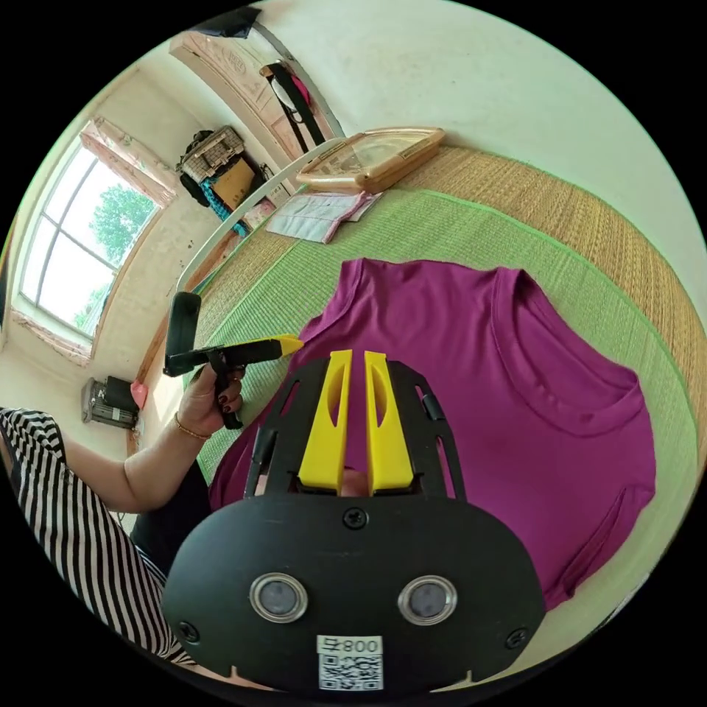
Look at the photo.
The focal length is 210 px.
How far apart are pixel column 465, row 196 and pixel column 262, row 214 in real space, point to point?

About 160.2 centimeters.

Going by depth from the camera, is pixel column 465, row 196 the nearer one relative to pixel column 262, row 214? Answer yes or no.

Yes.

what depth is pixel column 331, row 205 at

About 37.2 centimeters.

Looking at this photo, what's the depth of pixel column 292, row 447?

About 6.7 centimeters.

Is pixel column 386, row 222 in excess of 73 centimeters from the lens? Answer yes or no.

No.

